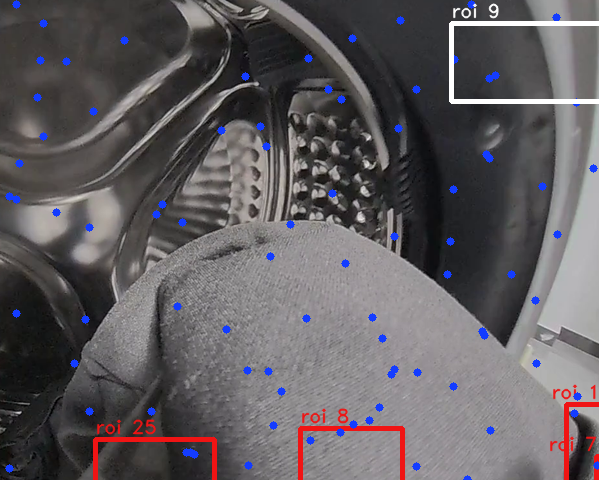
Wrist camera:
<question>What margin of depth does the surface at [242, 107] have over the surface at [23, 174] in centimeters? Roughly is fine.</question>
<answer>14 centimeters</answer>
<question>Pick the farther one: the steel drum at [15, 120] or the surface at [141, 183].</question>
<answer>the surface at [141, 183]</answer>
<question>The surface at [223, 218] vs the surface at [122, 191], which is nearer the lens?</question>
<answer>the surface at [122, 191]</answer>
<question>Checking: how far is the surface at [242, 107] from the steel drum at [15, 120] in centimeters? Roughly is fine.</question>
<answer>23 centimeters</answer>
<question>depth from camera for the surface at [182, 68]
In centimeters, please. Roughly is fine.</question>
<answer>29 centimeters</answer>
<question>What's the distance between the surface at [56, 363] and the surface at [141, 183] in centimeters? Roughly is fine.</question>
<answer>22 centimeters</answer>
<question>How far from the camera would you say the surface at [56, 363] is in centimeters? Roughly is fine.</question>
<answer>29 centimeters</answer>
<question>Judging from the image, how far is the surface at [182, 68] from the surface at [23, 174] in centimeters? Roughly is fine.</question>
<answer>18 centimeters</answer>
